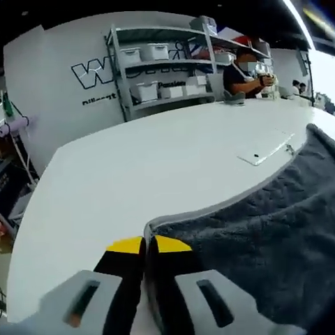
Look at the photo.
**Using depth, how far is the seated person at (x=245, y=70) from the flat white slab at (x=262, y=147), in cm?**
The distance is about 129.5 centimeters.

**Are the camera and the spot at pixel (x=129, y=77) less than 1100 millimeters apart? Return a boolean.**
False

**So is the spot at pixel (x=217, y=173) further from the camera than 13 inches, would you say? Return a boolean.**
False

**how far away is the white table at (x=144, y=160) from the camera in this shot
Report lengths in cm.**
About 30.2 centimeters from the camera.

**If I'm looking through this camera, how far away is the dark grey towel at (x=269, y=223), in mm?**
Around 111 millimeters.

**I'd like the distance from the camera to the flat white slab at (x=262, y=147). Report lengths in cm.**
About 28.0 centimeters from the camera.

